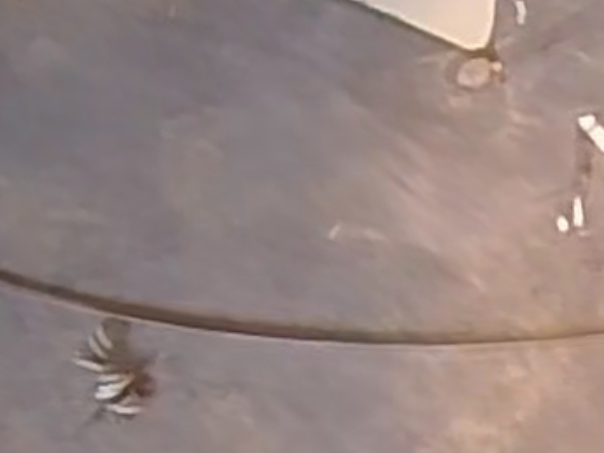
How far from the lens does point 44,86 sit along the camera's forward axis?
1.828ft

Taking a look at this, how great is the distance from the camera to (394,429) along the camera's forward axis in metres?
0.532

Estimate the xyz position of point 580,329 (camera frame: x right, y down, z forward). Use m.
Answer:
(0.120, 0.045, 0.540)

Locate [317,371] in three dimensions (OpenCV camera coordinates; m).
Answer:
(0.007, 0.062, 0.537)

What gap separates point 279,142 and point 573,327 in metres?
0.151

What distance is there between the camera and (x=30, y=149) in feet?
1.817

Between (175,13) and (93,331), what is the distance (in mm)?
142

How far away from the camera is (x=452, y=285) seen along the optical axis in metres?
0.542

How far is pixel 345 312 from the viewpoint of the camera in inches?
21.36

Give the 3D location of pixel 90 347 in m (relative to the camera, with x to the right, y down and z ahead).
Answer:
(-0.086, 0.050, 0.530)

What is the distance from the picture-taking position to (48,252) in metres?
0.553

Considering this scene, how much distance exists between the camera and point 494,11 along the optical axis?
56.3 centimetres

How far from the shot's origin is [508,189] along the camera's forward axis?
0.552m

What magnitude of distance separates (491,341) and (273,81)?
14.7 centimetres

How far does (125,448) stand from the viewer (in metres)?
0.530

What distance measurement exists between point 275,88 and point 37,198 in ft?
0.367
